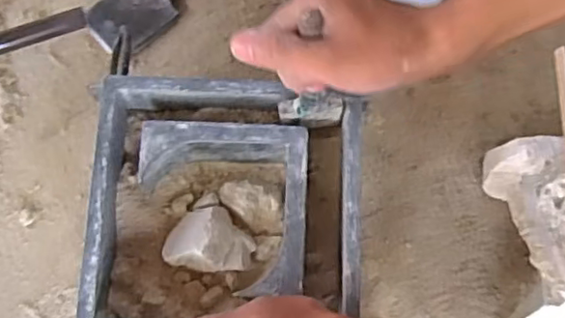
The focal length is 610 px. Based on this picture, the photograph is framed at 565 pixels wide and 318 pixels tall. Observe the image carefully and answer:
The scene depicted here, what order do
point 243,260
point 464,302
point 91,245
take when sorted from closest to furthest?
1. point 91,245
2. point 243,260
3. point 464,302

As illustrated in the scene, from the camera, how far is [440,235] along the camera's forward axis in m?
0.66

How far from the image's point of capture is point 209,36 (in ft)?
2.31

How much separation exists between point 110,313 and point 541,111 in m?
0.51

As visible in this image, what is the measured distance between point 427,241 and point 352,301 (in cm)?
18.6

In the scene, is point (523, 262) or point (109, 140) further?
point (523, 262)

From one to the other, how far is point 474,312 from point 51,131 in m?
0.49

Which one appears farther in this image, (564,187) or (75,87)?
(75,87)

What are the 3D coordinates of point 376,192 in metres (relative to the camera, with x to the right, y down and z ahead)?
(0.100, 0.036, 0.659)

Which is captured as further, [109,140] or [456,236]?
[456,236]

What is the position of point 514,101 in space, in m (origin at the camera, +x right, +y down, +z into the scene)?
(0.262, -0.065, 0.700)

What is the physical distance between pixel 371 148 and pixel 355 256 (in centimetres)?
20.0

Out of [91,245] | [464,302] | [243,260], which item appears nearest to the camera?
[91,245]

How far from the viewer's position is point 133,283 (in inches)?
21.48

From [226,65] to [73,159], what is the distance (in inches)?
7.80

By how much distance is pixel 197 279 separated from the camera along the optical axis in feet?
1.82

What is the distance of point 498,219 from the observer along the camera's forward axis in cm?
66.5

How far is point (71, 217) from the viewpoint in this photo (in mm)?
648

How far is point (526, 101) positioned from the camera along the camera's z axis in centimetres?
70.0

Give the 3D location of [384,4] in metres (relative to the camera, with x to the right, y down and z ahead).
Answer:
(0.060, -0.091, 0.364)

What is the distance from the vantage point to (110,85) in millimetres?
536

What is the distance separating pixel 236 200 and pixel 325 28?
0.808 ft

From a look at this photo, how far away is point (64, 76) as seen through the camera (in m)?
0.69
